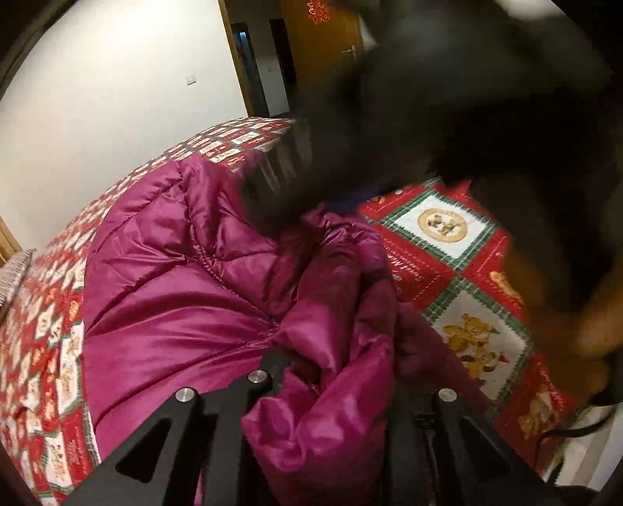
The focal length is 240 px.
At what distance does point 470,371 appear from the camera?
0.13 meters

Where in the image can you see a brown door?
(323, 47)

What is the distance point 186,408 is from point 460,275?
8.13 inches

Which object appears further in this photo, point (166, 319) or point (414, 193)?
point (414, 193)

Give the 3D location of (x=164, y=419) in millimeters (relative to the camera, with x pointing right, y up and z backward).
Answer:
(-46, -47, -52)

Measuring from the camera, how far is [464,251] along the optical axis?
192mm

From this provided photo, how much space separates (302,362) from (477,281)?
16.5 cm

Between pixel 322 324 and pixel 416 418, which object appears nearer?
pixel 416 418

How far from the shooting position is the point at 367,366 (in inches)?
3.15

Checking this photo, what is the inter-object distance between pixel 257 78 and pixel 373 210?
12.986 feet

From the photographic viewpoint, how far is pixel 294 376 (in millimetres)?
84

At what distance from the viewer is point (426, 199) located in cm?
24.5

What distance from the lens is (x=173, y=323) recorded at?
5.77 inches

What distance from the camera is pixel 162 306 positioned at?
0.504 feet

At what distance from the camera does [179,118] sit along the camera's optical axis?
1479 mm

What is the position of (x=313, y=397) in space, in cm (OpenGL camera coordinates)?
(0.0, -4.7, -7.8)

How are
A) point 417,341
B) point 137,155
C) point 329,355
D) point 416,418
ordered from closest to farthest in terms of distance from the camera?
1. point 416,418
2. point 329,355
3. point 417,341
4. point 137,155

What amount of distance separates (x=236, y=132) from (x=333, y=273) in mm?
750
